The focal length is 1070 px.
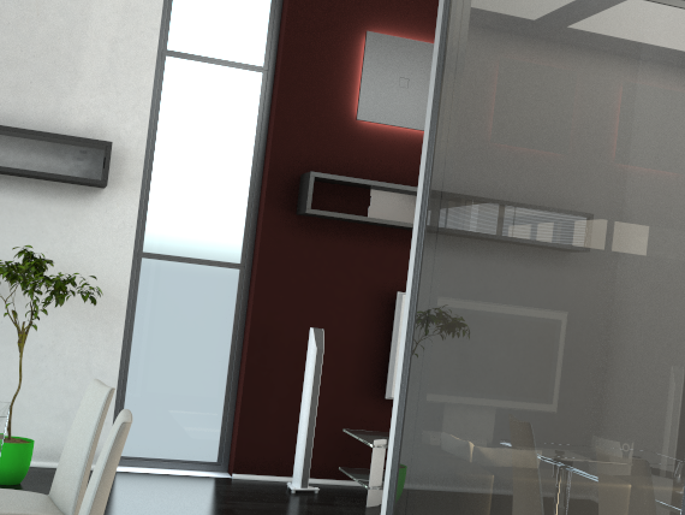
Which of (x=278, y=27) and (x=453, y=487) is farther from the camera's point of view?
(x=278, y=27)

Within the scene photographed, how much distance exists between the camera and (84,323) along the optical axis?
755 centimetres

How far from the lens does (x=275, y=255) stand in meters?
7.93

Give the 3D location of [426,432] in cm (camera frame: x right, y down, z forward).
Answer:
(27, 56, 338)

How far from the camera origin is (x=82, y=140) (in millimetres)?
7258

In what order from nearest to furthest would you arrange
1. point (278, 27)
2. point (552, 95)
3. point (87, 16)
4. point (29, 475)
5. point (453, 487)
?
point (552, 95)
point (453, 487)
point (29, 475)
point (87, 16)
point (278, 27)

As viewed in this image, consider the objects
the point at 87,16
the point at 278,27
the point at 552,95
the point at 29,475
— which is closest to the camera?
the point at 552,95

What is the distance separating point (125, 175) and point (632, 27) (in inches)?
222

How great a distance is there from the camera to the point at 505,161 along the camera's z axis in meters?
3.04

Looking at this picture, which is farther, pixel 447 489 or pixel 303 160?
pixel 303 160

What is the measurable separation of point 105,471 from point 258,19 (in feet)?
17.8

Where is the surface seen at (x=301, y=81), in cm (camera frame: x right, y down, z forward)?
(-31, -131, 798)

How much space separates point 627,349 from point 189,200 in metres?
5.98

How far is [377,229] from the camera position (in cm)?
814

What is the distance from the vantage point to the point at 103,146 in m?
7.30

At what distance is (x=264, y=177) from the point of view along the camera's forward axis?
26.3ft

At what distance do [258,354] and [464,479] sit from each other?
4941mm

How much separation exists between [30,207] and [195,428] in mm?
2009

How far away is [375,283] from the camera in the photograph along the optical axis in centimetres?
813

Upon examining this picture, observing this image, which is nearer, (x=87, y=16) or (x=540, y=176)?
(x=540, y=176)

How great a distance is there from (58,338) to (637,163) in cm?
585

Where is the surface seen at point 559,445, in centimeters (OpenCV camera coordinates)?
(52, 45, 253)

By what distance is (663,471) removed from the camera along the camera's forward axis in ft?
6.90
